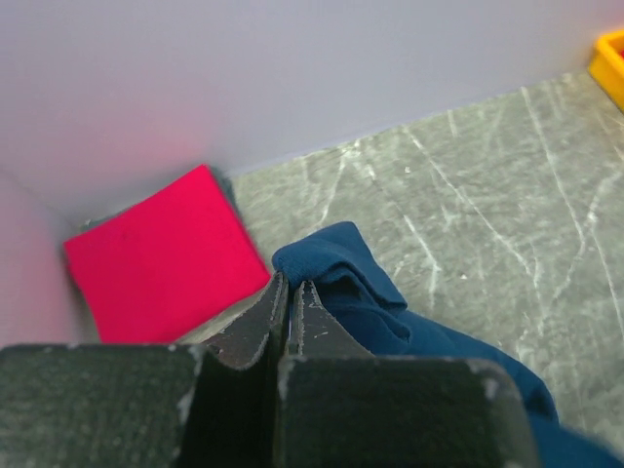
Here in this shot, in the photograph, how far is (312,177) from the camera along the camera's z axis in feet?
2.115

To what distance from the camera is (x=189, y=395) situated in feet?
0.116

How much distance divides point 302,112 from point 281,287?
0.504m

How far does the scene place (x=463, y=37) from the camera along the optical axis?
55.4cm

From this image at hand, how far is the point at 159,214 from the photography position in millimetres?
572

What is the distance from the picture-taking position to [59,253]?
1.857ft

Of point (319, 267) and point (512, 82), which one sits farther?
point (512, 82)

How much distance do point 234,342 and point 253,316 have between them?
18mm

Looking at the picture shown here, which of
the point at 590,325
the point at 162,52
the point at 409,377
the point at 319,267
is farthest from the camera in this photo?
the point at 590,325

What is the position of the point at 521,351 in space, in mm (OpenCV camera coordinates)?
(289, 158, 520)

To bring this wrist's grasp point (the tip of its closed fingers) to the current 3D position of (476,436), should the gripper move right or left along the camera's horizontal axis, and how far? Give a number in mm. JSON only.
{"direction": "right", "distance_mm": 19}

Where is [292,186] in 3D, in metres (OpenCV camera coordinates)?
(-0.029, -0.083, 0.639)

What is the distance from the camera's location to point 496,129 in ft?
2.185

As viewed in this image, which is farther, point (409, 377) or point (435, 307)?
point (435, 307)

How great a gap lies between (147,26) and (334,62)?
0.239 meters

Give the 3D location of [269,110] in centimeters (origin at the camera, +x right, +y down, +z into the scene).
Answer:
(-6.0, -18.4, 55.8)

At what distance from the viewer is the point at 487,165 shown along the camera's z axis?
638 mm

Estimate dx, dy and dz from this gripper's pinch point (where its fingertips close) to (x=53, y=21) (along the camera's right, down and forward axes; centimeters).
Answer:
(-24.1, -22.4, 21.3)

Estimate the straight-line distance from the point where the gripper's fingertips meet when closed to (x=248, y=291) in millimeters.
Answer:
386

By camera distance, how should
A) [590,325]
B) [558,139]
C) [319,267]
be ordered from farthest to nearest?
1. [558,139]
2. [590,325]
3. [319,267]

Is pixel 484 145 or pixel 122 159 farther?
pixel 484 145

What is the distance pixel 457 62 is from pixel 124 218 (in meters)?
0.571

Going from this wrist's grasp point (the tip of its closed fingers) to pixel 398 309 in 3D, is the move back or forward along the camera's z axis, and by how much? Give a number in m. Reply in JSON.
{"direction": "forward", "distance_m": 0.032}

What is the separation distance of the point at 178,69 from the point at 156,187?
232mm

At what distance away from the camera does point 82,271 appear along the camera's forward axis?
1.825ft

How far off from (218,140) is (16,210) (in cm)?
28.4

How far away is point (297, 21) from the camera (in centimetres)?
44.6
